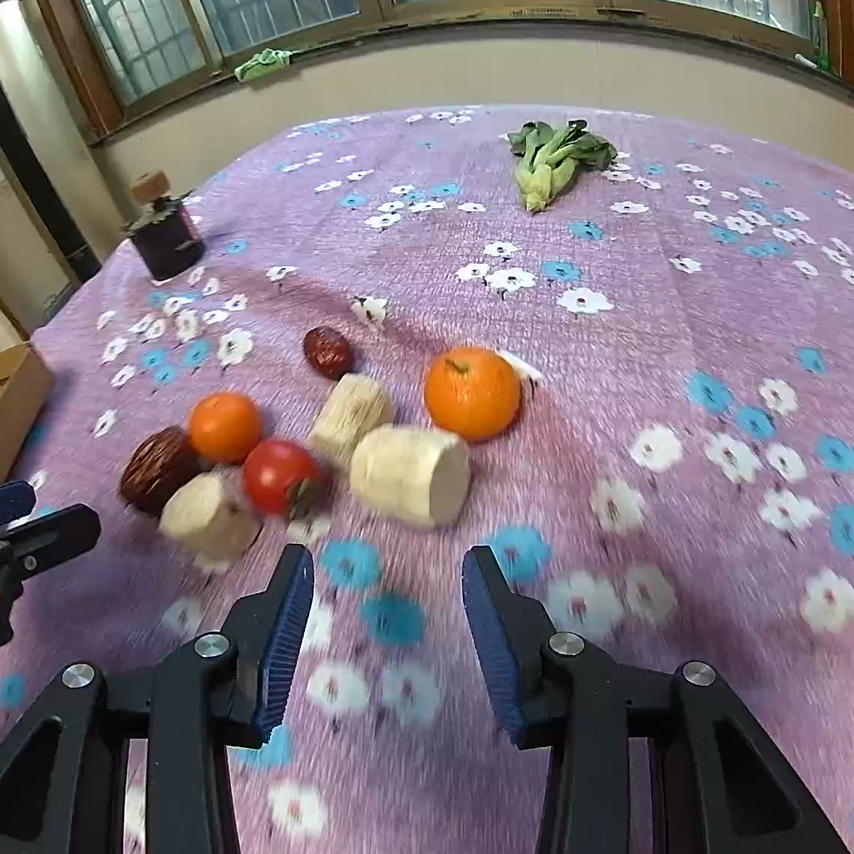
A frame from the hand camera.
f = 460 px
Query: Grasp planning: width of the small red tomato at pixel (282, 478)? (Unit: millimetres) No need to be exact. Reply in plain English.
Result: The small red tomato at pixel (282, 478): about 30 mm.
Query: Could you tell me how far apart the green leafy vegetable at pixel (549, 152) and the orange at pixel (470, 390) really are? (Unit: millimetres) No need to be exact. Reply in plain English.
Result: approx 260 mm
Query: quick check: the green leafy vegetable at pixel (549, 152) or the small red tomato at pixel (282, 478) closer to cam? Reply in plain English.
Result: The small red tomato, it seems.
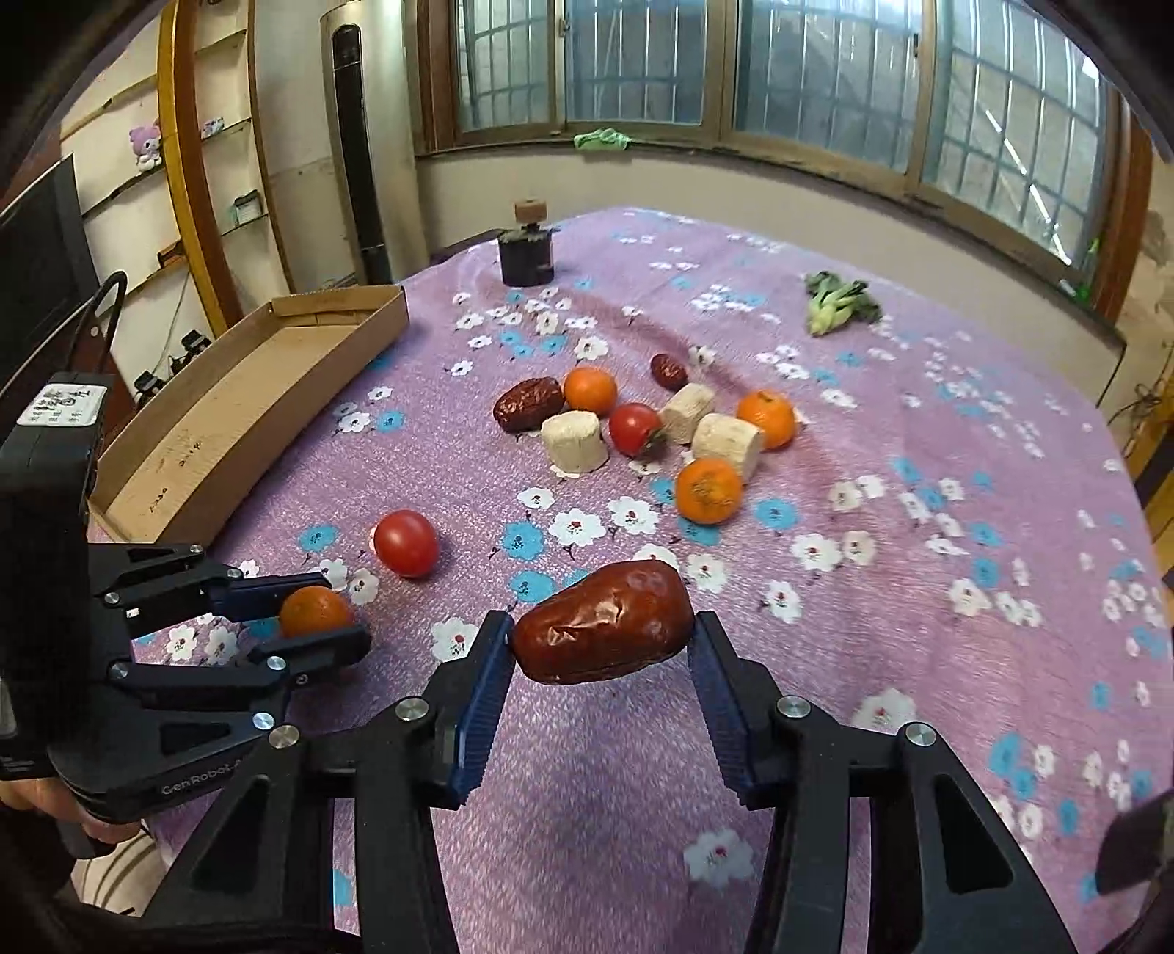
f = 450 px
Query: Grasp planning: width of the wrinkled dark-red date at pixel (625, 617)? (Unit: millimetres) No need to be exact. Reply in plain English.
Result: The wrinkled dark-red date at pixel (625, 617): about 26 mm.
Query: Could you tell me how far apart the shallow cardboard tray at pixel (303, 332) and the wrinkled dark-red date at pixel (625, 617) really are? (Unit: millimetres) No need to be exact. Reply in plain English.
Result: approx 456 mm
Query: quick check: the shallow cardboard tray at pixel (303, 332) or the wrinkled dark-red date at pixel (625, 617) closer to cam? Reply in plain English.
Result: The wrinkled dark-red date, it seems.
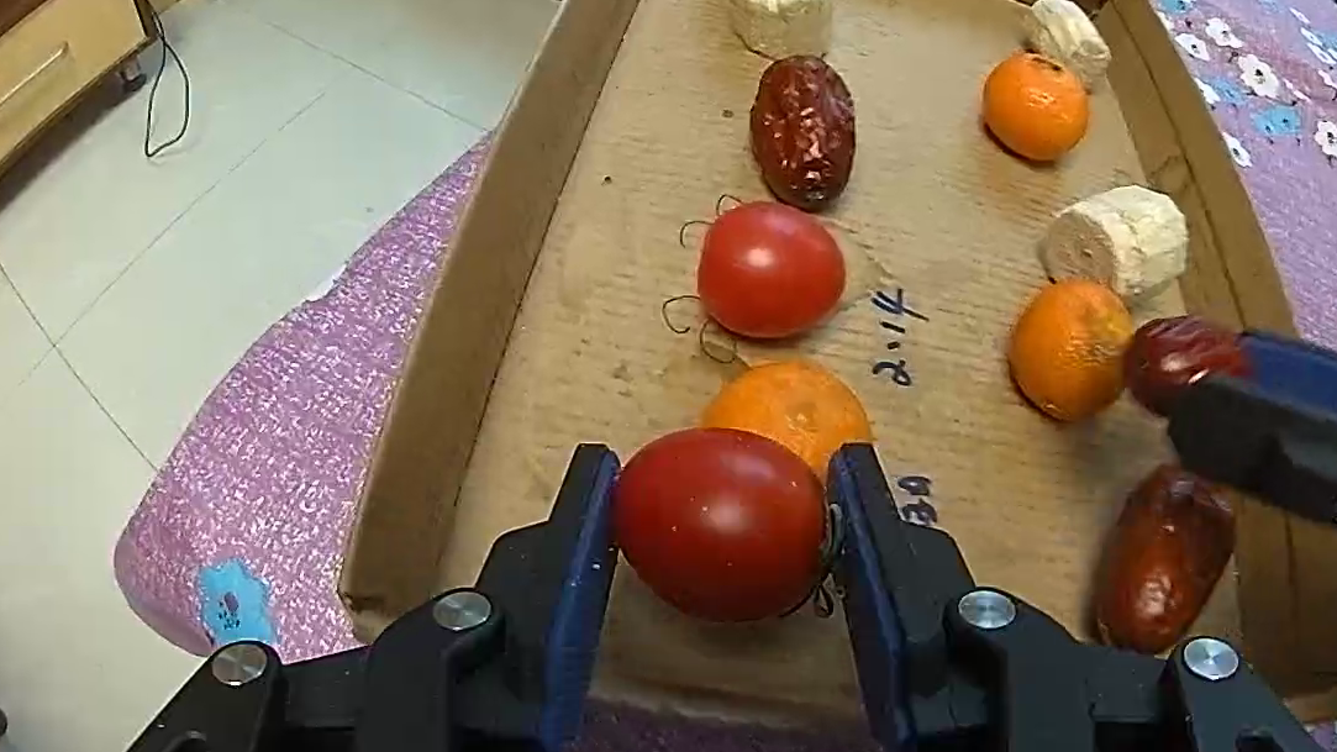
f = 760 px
Query: Could you tell me how far apart the small red tomato at pixel (769, 264) and the shallow cardboard tray at pixel (543, 347) really are? (Unit: millimetres) No need to be exact. Reply in plain English.
Result: approx 53 mm
Query: quick check: the shallow cardboard tray at pixel (543, 347) or the smooth round red fruit at pixel (721, 520) closer to cam? Reply in plain English.
Result: The smooth round red fruit, it seems.
